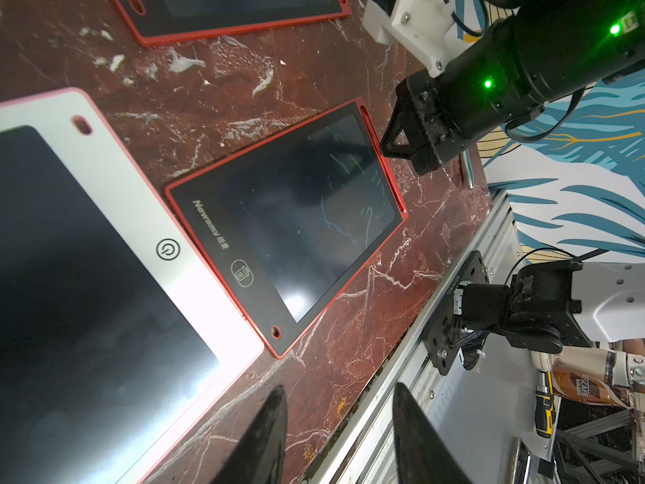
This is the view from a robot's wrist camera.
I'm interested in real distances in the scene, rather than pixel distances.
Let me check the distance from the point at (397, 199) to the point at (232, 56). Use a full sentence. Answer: Measured point to point, the point at (397, 199) and the point at (232, 56) are 21.5 cm apart.
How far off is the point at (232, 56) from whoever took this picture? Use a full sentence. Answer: The point at (232, 56) has a depth from the camera of 21.5 cm.
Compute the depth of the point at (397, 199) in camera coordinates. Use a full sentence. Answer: The depth of the point at (397, 199) is 32.8 cm.
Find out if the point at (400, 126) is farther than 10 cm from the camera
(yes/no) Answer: yes
